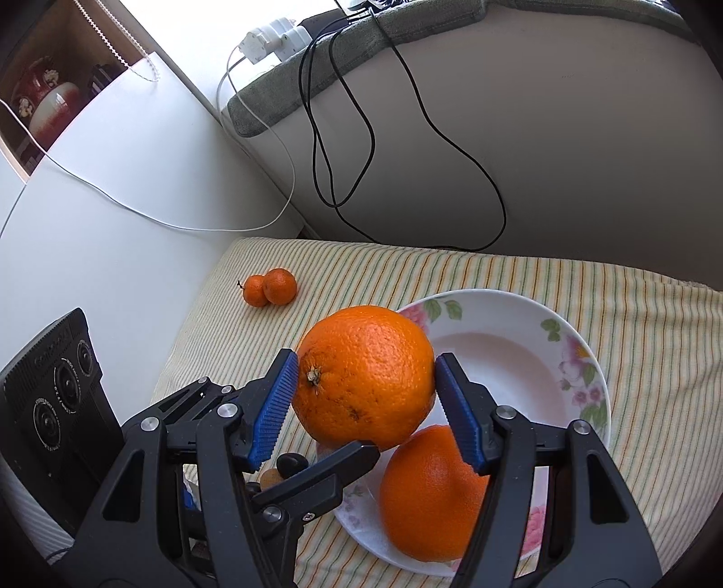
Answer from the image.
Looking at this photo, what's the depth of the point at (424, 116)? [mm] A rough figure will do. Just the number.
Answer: 242
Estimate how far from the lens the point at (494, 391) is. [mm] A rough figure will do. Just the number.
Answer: 153
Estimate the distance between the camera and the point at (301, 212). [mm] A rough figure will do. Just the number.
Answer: 565
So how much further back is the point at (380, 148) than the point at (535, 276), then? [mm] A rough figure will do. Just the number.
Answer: 149
